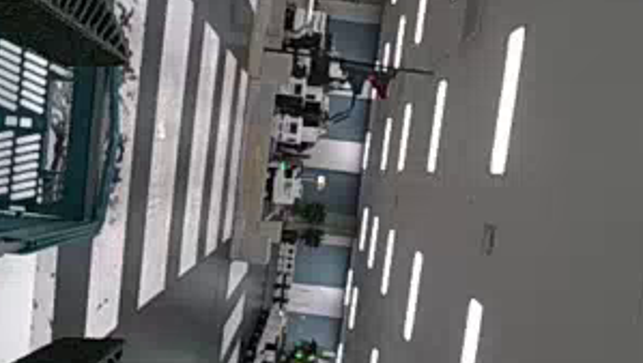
From where the picture was taken, the surface at 388,220 is about 9.5 m away.
The distance from the camera to the surface at 226,46 is 4.9 m.
The estimated depth of the surface at 256,245 from the camera is 6.9 m.
Out of the surface at 560,121 and the surface at 497,310, the one further from the camera is the surface at 497,310.
